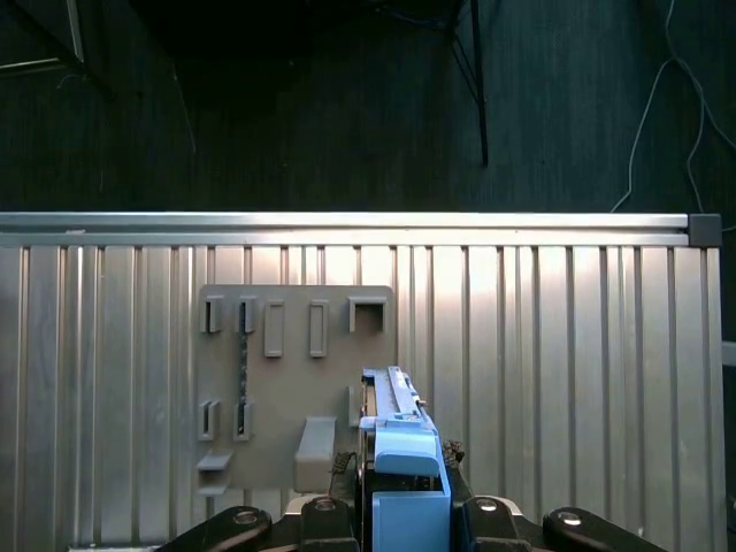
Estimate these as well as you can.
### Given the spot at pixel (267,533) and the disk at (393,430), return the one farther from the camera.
The disk at (393,430)

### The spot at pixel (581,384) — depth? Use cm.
50.6 centimeters

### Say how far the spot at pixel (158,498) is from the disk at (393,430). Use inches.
18.0 inches

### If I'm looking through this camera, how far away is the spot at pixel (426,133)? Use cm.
131.2 centimeters

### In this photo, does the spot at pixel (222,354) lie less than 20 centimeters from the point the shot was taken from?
No

